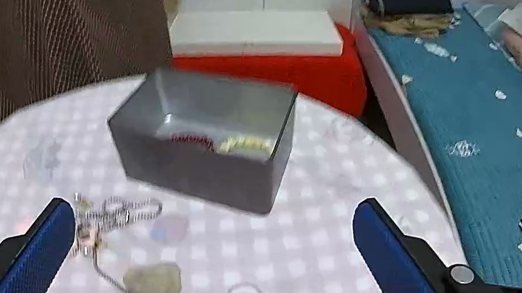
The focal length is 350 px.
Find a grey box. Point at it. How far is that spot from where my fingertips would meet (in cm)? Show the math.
Where the fingertips would meet: at (215, 200), depth: about 12.9 cm
Grey box: at (174, 102), depth: about 36.8 cm
Forward = object depth - fingertip depth = 36.8 - 12.9 = 23.9 cm
Right of the fingertips: about -4.2 cm
Down from the fingertips: about -3.9 cm
Total distance = sqrt(forward^2 + right^2 + down^2) = sqrt(23.9^2 + (-4.2)^2 + (-3.9)^2) = 24.6 cm
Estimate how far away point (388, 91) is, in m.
0.972
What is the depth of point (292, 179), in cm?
30.7
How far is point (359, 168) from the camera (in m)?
0.306
